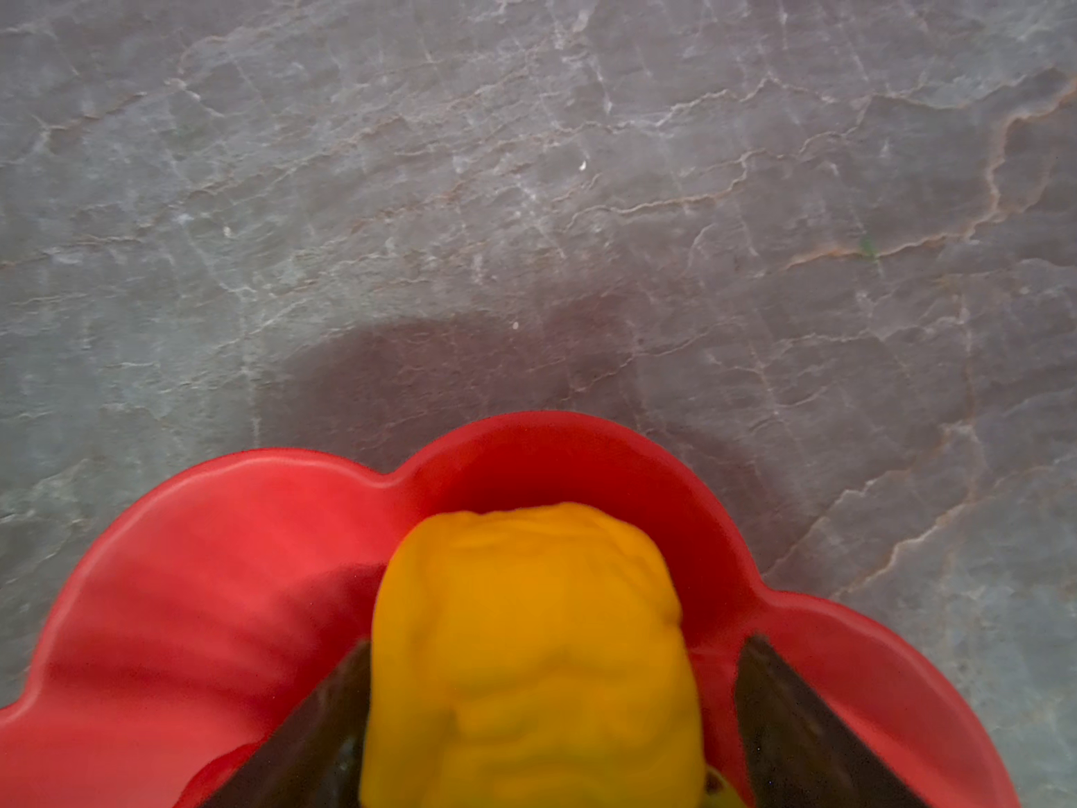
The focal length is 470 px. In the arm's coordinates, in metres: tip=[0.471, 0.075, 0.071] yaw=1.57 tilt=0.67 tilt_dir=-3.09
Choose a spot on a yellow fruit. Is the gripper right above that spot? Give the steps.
Yellow fruit: at (535, 723)
Going straight down, the gripper lands at: (547, 671)
Offset right in the image ≈ -0.001 m
Offset up in the image ≈ -0.003 m
Image right, in the arm's axes = (cos(yaw), sin(yaw)) = (cos(1.57), sin(1.57)) = (0.001, 1.000)
Image up, in the arm's axes = (-sin(yaw), cos(yaw)) = (-1.000, 0.001)
Move = offset right × image right + offset up × image up = -0.001 × (0.001, 1.000) + (-0.003) × (-1.000, 0.001) = (0.003, -0.001) m
New position = tip + move = (0.471, 0.075) + (0.003, -0.001) = (0.474, 0.074) m
Distance to move = √(0.003² + (-0.001)²) = 0.003 m
Lined up (within 0.02 m)? 0.003 < 0.02, so yes
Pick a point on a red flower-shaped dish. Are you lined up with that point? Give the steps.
Red flower-shaped dish: at (216, 602)
Going straight down, the gripper lands at: (547, 671)
Offset right in the image ≈ -0.086 m
Offset up in the image ≈ 0.008 m
Image right, in the arm's axes = (cos(yaw), sin(yaw)) = (cos(1.57), sin(1.57)) = (0.001, 1.000)
Image up, in the arm's axes = (-sin(yaw), cos(yaw)) = (-1.000, 0.001)
Move = offset right × image right + offset up × image up = -0.086 × (0.001, 1.000) + 0.008 × (-1.000, 0.001) = (-0.008, -0.086) m
New position = tip + move = (0.471, 0.075) + (-0.008, -0.086) = (0.463, -0.011) m
Distance to move = √((-0.008)² + (-0.086)²) = 0.086 m
Lined up (within 0.02 m)? 0.086 ≥ 0.02, so no
